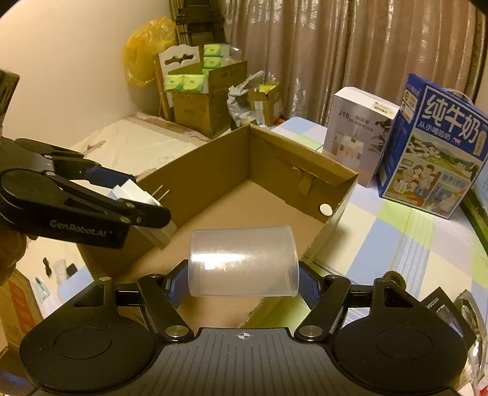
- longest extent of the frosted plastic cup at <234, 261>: 63 mm
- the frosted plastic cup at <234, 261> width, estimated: 42 mm
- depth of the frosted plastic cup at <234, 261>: 129 mm
